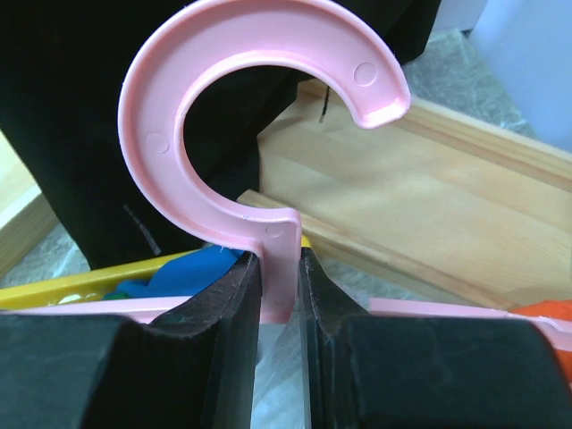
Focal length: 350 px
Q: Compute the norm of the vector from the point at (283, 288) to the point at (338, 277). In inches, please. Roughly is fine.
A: 12 in
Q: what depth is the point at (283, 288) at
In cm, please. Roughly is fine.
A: 10 cm
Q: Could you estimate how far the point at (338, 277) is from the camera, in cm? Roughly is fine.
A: 40 cm
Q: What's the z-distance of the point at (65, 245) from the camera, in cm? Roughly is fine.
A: 40 cm
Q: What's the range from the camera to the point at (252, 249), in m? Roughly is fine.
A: 0.12 m
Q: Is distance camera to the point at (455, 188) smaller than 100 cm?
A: yes
